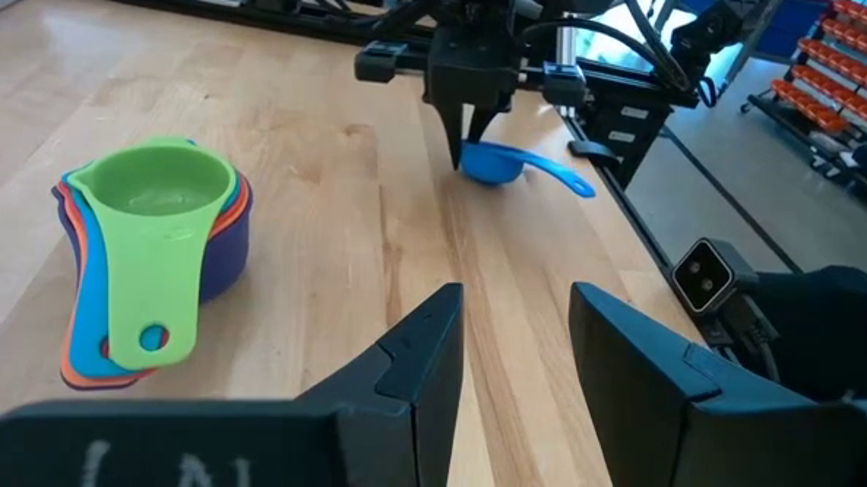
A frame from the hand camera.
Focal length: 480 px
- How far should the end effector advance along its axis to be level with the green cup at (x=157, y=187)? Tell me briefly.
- Roughly 15.4 centimetres.
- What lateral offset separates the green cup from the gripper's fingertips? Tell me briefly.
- Looks like 18.4 centimetres left.
